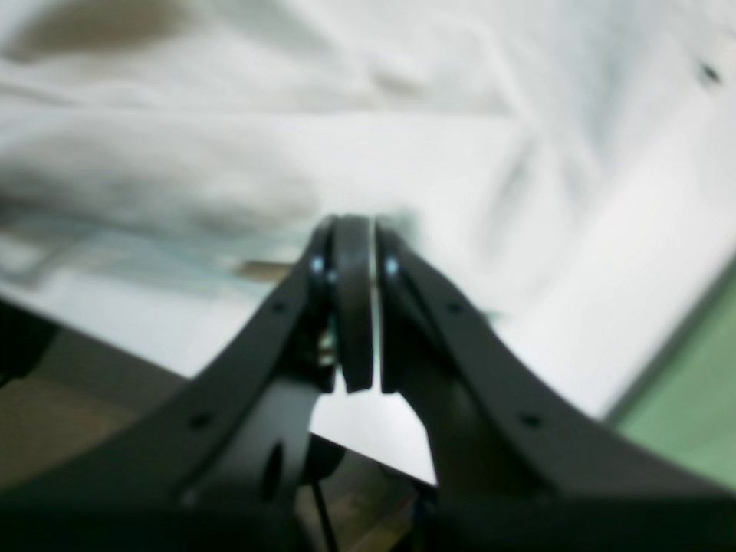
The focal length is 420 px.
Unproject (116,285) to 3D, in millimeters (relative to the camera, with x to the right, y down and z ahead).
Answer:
(-94, 4, 157)

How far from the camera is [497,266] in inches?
8.23

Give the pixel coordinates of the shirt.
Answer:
(185, 152)

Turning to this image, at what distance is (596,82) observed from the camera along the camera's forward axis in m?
0.200

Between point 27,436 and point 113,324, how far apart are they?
88.3 cm

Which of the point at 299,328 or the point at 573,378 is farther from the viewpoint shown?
the point at 573,378

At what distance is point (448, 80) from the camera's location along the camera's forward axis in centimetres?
17.8

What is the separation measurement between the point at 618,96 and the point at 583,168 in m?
0.038

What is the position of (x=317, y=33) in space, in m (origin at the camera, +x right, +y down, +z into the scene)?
(-0.019, -0.091, 0.158)

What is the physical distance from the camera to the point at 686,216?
0.800ft

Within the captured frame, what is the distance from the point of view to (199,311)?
169 mm

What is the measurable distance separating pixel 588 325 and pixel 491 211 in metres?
0.104

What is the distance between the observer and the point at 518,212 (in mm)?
205

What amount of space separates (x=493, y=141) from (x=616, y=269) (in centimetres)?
11.4

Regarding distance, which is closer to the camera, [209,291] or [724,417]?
[209,291]

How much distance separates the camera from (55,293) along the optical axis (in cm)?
14.8

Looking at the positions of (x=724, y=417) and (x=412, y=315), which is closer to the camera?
(x=412, y=315)

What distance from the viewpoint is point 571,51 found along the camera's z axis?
0.192m
